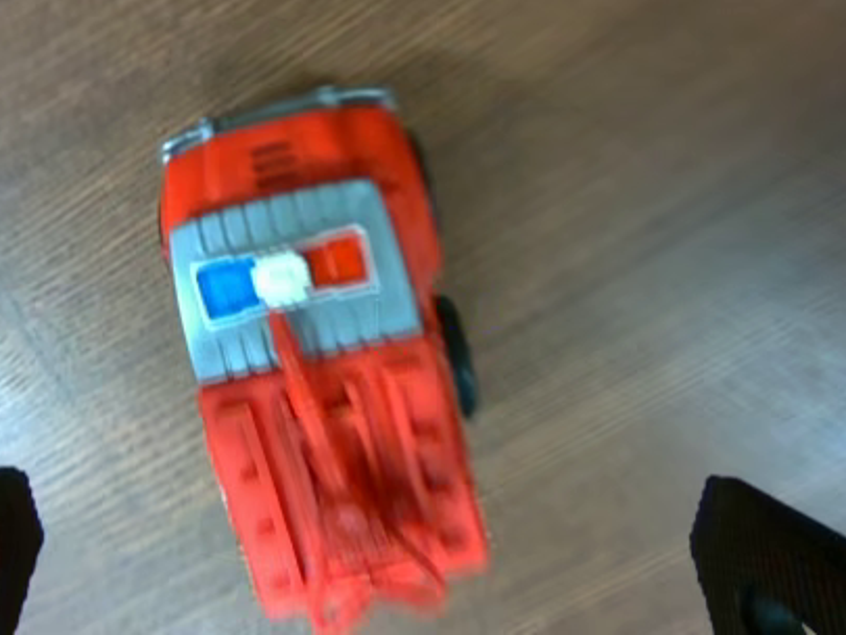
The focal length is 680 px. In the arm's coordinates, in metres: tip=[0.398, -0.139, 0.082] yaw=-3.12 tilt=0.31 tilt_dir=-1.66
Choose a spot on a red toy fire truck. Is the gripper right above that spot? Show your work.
Red toy fire truck: pixel (324, 341)
Spot straight below the gripper: (358, 435)
Error right in the picture ~ -0.007 m
Error up in the picture ~ 0.017 m
Picture right, in the arm's axes = (cos(yaw), sin(yaw)) = (cos(-3.12), sin(-3.12)) = (-1.000, -0.022)
Picture up, in the arm's axes = (-sin(yaw), cos(yaw)) = (0.022, -1.000)
Move = error right * picture right + error up * picture up = -0.007 * (-1.000, -0.022) + 0.017 * (0.022, -1.000) = (0.007, -0.017) m
Target = tip + move = (0.398, -0.139) + (0.007, -0.017) = (0.405, -0.156) m
Length of the move = sqrt(0.007**2 + (-0.017)**2) = 0.018 m
Lined up (within 0.02 m)? 0.018 < 0.02, so yes
